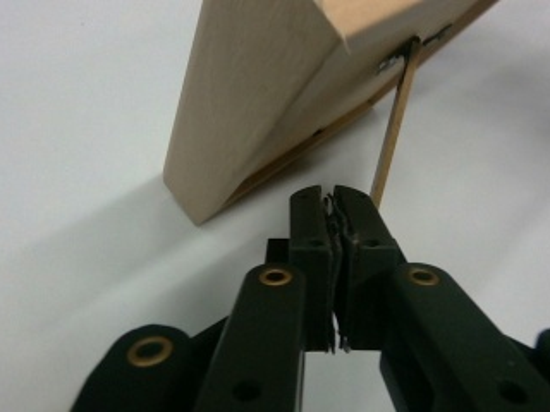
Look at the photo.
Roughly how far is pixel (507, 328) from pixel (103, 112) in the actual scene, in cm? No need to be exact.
21cm
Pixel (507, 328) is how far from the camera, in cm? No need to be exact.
14cm
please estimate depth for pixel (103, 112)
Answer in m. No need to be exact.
0.19m
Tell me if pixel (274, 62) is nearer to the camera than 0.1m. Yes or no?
Yes
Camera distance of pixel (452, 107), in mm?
215mm
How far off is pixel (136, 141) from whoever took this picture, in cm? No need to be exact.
18cm
